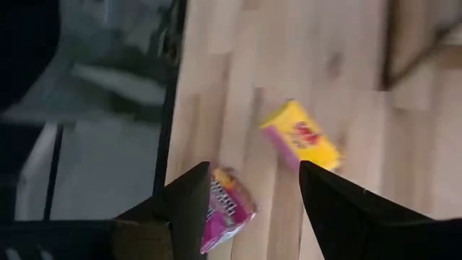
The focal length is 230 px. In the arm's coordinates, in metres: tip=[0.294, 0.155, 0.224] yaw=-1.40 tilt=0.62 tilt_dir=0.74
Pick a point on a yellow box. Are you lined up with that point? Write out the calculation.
Yellow box: pixel (302, 137)
Spot straight below the gripper: (303, 167)
Offset right in the image ≈ 0.011 m
Offset up in the image ≈ 0.027 m
Image right, in the arm's axes = (cos(yaw), sin(yaw)) = (cos(-1.40), sin(-1.40)) = (0.170, -0.985)
Image up, in the arm's axes = (-sin(yaw), cos(yaw)) = (0.985, 0.170)
Move = offset right × image right + offset up × image up = 0.011 × (0.170, -0.985) + 0.027 × (0.985, 0.170) = (0.028, -0.006) m
New position = tip + move = (0.294, 0.155) + (0.028, -0.006) = (0.322, 0.149) m
Length of the move = √(0.028² + (-0.006)²) = 0.029 m
Lined up (within 0.02 m)? 0.029 ≥ 0.02, so no
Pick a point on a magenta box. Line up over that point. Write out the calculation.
Magenta box: pixel (227, 206)
Spot straight below the gripper: (303, 167)
Offset right in the image ≈ -0.075 m
Offset up in the image ≈ -0.043 m
Image right, in the arm's axes = (cos(yaw), sin(yaw)) = (cos(-1.40), sin(-1.40)) = (0.170, -0.985)
Image up, in the arm's axes = (-sin(yaw), cos(yaw)) = (0.985, 0.170)
Move = offset right × image right + offset up × image up = -0.075 × (0.170, -0.985) + (-0.043) × (0.985, 0.170) = (-0.055, 0.067) m
New position = tip + move = (0.294, 0.155) + (-0.055, 0.067) = (0.239, 0.222) m
Length of the move = √((-0.055)² + 0.067²) = 0.087 m
Lined up already (within 0.02 m)? 0.087 ≥ 0.02, so no
